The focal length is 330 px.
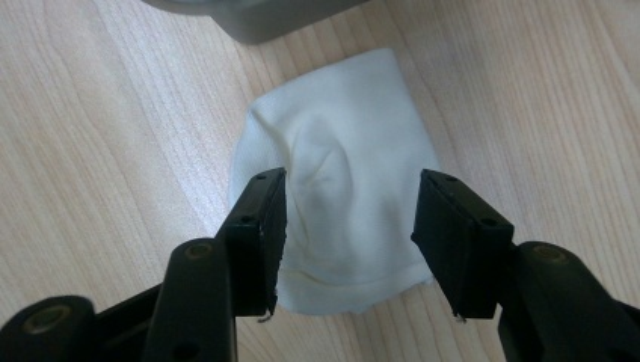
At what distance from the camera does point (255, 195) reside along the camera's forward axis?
84mm

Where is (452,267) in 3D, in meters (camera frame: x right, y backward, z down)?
(0.033, -0.080, 0.021)

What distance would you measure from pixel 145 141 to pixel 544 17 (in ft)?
0.58

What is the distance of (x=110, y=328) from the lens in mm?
63

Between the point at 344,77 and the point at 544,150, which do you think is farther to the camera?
the point at 544,150

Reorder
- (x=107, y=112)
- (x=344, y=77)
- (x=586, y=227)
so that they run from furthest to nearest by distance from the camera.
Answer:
(x=586, y=227)
(x=107, y=112)
(x=344, y=77)

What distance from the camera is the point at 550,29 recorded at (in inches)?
5.56

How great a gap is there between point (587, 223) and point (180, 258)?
18.0cm

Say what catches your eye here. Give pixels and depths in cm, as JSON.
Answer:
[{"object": "small folded white cloth", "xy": [340, 196], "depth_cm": 11.4}]

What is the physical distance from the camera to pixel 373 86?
0.12 meters

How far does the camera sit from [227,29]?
11.4cm

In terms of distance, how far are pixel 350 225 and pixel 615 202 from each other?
0.14m

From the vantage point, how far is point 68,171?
0.14 metres

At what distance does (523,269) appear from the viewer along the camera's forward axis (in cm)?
6.6

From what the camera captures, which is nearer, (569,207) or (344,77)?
(344,77)

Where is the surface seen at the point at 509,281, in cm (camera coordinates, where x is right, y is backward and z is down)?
(4.1, -7.0, 2.2)

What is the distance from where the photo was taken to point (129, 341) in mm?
63

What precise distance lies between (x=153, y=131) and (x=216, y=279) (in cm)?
9.9
